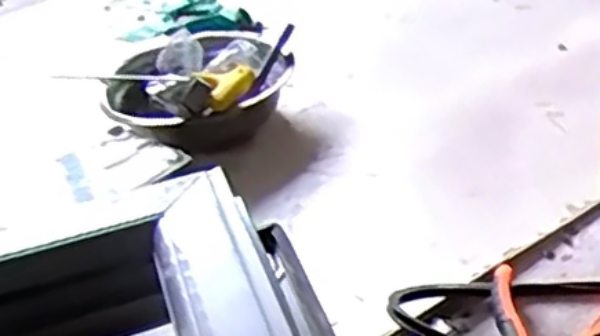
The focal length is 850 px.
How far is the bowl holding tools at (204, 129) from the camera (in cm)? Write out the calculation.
Endpoints: (105, 83), (287, 83)
Real span ≈ 17.6 cm
Span in pixels = 287 - 105 = 182 px
Distance = focal length * real span / span in pixels = 850 * 17.6 / 182 = 82.2 cm
